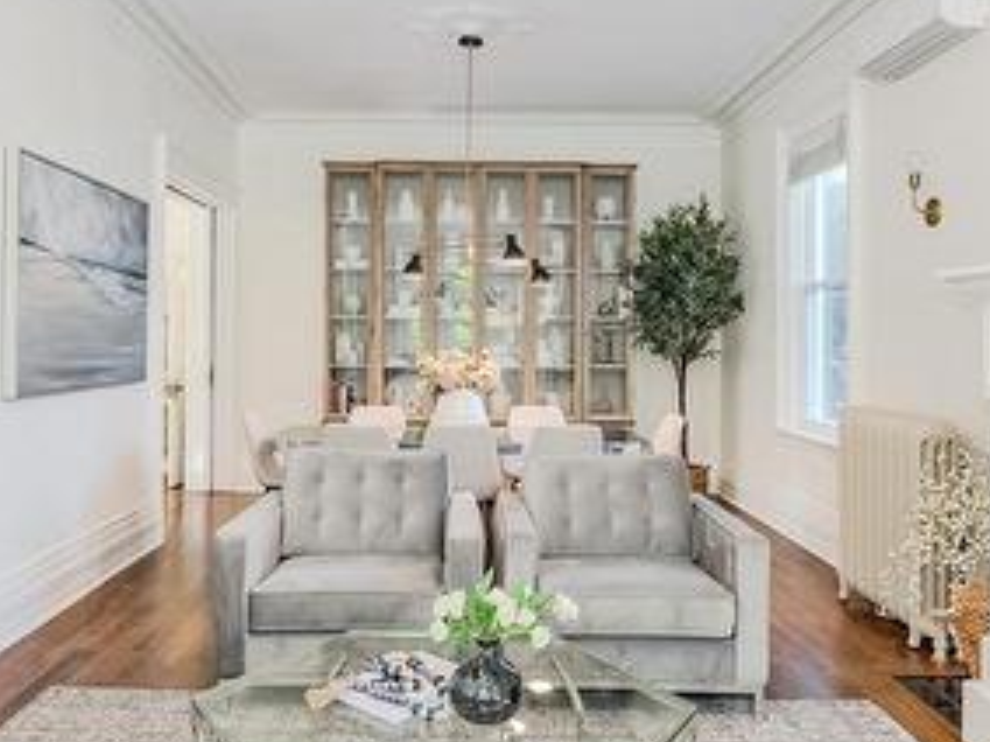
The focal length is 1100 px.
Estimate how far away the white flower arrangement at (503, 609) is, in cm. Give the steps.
Endpoints: (432, 615), (578, 611)
Physical size ≈ 31.6 cm
Apparent size = √((578 - 432)² + (615 - 611)²) = 146 px
Depth = focal length × physical size / apparent size = 1100 × 31.6 / 146 = 238.1 cm
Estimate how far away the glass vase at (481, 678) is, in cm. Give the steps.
Endpoints: (485, 641), (485, 725)
Physical size ≈ 17.9 cm
Apparent size = 725 - 641 = 84 px
Depth = focal length × physical size / apparent size = 1100 × 17.9 / 84 = 234.4 cm
